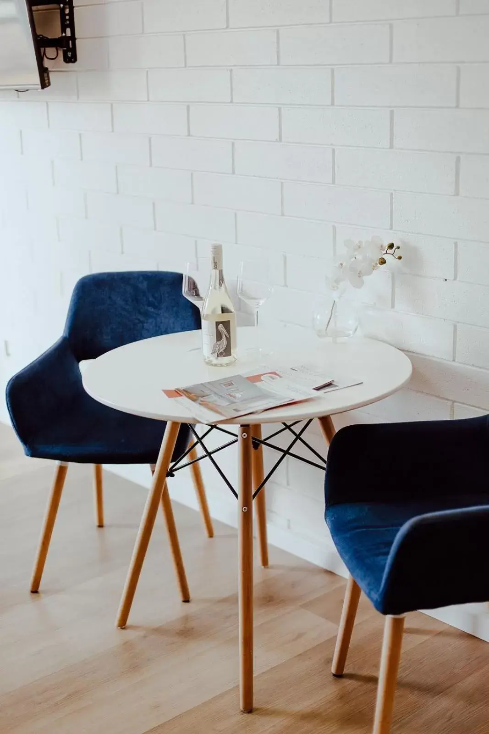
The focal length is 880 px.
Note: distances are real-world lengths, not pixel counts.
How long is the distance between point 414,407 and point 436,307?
11.0 inches

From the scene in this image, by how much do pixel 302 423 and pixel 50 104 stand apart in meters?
1.56

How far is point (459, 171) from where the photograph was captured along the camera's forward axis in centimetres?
204

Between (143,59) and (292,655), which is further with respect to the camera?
(143,59)

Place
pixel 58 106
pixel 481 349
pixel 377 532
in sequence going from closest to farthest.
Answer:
1. pixel 377 532
2. pixel 481 349
3. pixel 58 106

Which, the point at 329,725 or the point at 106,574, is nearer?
the point at 329,725

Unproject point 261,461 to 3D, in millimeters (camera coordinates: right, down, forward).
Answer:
(49, 275, 2564)

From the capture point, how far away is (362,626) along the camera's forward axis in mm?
2283

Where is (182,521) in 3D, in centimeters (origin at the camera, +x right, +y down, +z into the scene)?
(-21, 51, 292)

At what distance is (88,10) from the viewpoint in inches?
117

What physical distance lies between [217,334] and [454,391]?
2.00 ft

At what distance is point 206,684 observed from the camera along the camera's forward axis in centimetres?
207

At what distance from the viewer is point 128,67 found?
9.39 ft

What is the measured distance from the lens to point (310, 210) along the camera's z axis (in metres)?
2.42

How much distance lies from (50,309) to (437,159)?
1934 millimetres

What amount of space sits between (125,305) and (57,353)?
272mm

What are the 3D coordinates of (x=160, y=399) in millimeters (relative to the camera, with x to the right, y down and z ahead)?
(-183, 70, 1923)

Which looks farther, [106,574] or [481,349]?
[106,574]

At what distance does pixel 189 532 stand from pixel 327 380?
1.04 metres

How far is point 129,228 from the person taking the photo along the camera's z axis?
3.04 meters

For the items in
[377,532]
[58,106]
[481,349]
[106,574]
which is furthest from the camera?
[58,106]

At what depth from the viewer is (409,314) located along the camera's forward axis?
225cm

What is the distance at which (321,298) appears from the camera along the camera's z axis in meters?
2.46
